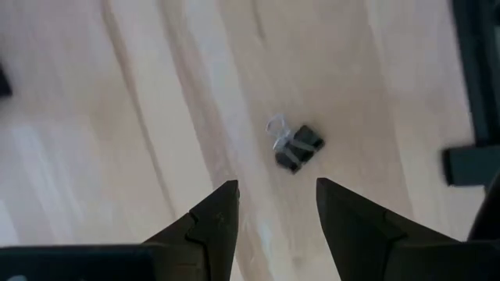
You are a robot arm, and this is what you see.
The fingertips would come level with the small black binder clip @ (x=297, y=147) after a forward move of 6.9 cm.
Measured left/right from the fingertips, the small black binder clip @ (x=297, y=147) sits 2.1 cm to the right.
